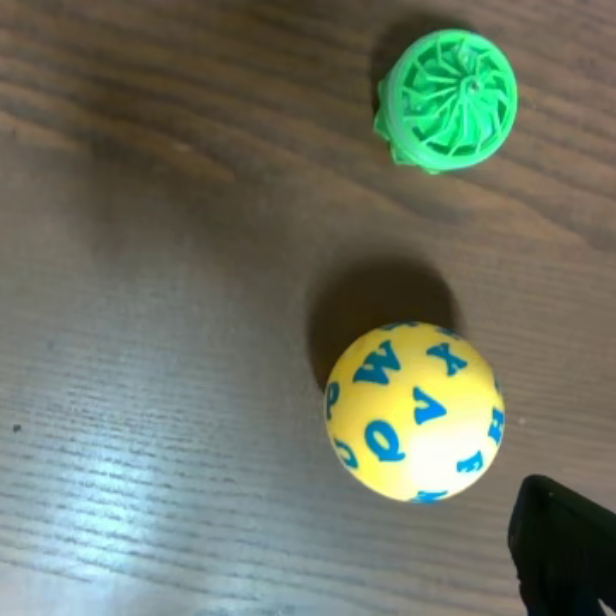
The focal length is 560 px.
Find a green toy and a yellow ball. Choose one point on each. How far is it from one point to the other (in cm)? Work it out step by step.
Green toy: pixel (449, 100), depth: about 20.7 cm
Yellow ball: pixel (414, 402), depth: about 18.2 cm
Gap across the image: about 11.1 cm
Depth gap = 20.7 - 18.2 = 2.5 cm
Distance = sqrt(gap across the image^2 + depth gap^2) = sqrt(11.1^2 + 2.5^2) = 11.4 cm
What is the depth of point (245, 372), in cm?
23.7
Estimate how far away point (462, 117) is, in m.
0.209
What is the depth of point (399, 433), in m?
0.183
